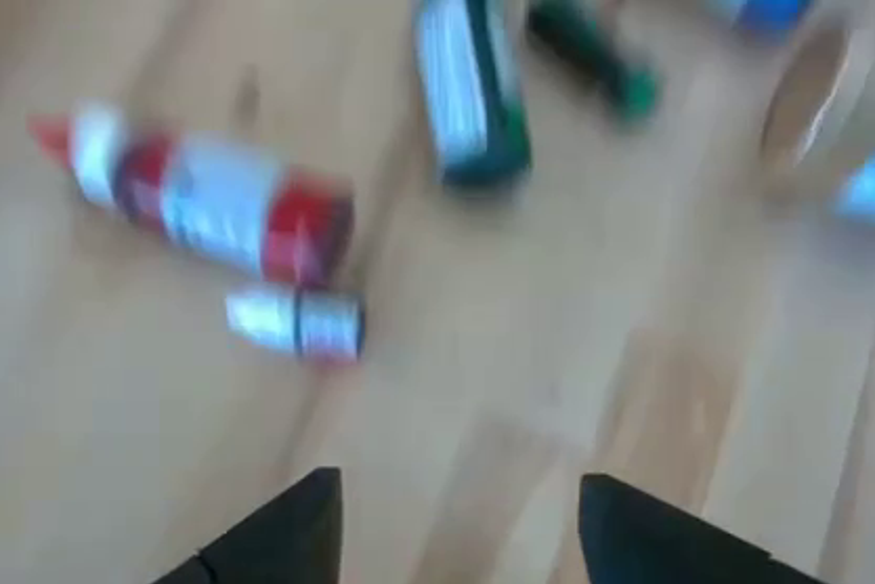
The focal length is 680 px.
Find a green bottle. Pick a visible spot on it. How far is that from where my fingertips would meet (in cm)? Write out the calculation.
Where the fingertips would meet: pixel (463, 499), depth ≈ 11.0 cm
Green bottle: pixel (468, 101), depth ≈ 23.3 cm
Forward = object depth − fingertip depth = 23.3 − 11.0 = 12.3 cm
Right of the fingertips ≈ 1.3 cm
Down from the fingertips ≈ -11.4 cm
Total distance = √(forward² + right² + down²) = √(12.3² + 1.3² + (-11.4)²) = 16.8 cm
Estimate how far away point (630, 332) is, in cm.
25.1
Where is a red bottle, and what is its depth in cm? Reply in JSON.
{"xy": [206, 196], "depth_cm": 22.5}
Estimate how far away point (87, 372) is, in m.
0.245
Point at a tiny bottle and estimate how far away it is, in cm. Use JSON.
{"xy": [296, 318], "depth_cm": 23.2}
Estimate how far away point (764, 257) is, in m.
0.258
